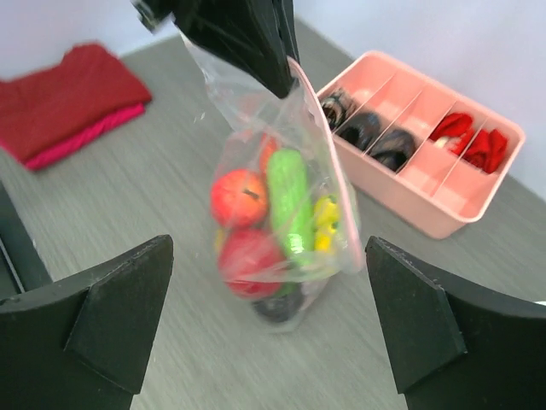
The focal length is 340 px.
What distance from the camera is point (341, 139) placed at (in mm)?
525

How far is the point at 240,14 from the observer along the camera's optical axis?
7.31 inches

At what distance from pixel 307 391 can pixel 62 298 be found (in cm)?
39.3

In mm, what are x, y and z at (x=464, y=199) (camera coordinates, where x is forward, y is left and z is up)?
(550, -316, 9)

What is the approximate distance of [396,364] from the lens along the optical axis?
114 mm

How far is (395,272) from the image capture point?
4.54 inches

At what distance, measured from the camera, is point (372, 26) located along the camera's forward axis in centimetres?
66.2

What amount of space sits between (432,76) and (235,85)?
0.515 m

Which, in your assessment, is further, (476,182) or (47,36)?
(47,36)

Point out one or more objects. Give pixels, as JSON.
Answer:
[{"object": "food", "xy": [256, 221]}]

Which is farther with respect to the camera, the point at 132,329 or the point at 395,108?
the point at 395,108

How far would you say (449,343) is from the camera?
0.080 m

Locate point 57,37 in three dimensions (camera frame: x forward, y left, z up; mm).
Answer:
(645, 423, 326)

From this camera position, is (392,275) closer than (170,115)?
Yes

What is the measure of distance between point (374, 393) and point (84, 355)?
41.3 centimetres

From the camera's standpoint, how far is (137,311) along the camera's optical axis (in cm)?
11.3

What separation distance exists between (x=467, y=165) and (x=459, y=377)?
51.8 centimetres

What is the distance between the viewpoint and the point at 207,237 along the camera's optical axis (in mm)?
495
